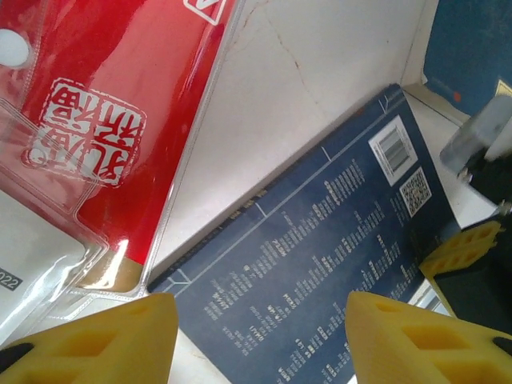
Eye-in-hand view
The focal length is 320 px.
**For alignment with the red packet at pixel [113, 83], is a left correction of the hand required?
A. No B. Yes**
B

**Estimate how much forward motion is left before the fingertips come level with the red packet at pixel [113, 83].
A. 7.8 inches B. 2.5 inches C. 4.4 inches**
B

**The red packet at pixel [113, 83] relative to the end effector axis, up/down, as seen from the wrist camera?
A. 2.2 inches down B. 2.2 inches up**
B

